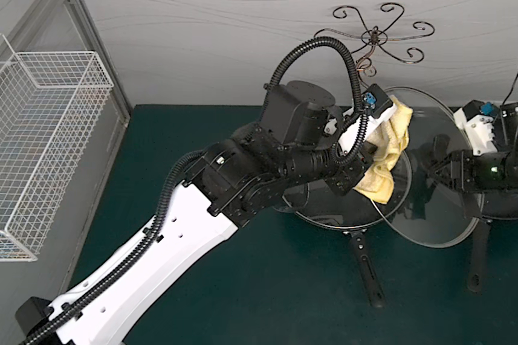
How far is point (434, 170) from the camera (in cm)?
75.2
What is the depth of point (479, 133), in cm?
71.0
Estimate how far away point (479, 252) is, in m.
0.853
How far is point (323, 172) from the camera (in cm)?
53.8
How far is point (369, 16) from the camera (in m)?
0.972
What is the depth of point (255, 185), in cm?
44.6
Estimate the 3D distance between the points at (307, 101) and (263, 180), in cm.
9.3
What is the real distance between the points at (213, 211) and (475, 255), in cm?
60.0
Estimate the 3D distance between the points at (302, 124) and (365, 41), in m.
0.515
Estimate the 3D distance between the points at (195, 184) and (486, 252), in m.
0.627
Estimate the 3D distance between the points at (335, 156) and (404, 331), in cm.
49.7
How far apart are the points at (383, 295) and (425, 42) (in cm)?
52.2
